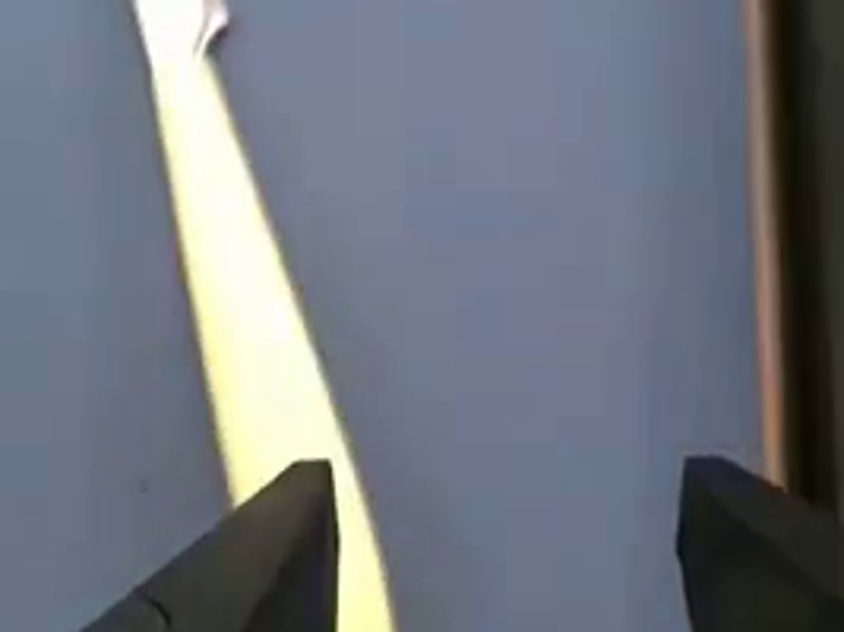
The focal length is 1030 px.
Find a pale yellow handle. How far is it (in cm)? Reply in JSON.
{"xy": [267, 383], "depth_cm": 16.0}
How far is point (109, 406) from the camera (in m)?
0.165
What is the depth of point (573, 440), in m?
0.173
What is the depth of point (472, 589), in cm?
16.5
